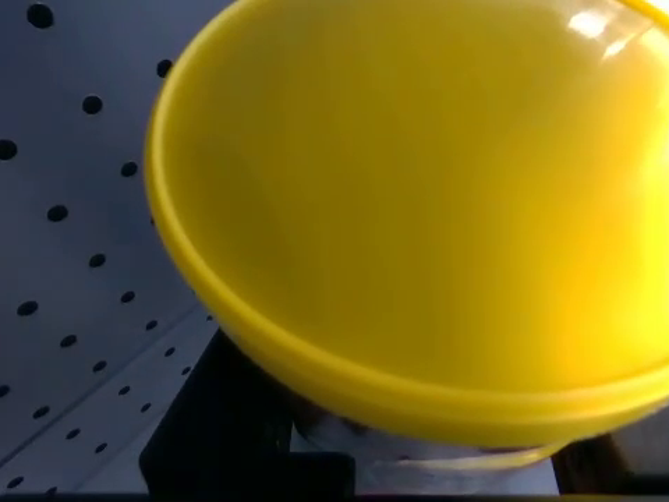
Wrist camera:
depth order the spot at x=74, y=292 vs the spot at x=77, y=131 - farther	The spot at x=74, y=292
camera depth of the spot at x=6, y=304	15.8 centimetres
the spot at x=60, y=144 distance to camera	14.6 centimetres
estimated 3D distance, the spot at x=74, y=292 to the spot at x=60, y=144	5.6 centimetres
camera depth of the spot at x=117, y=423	21.9 centimetres
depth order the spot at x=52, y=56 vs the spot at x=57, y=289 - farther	The spot at x=57, y=289
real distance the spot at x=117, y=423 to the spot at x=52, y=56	16.1 centimetres
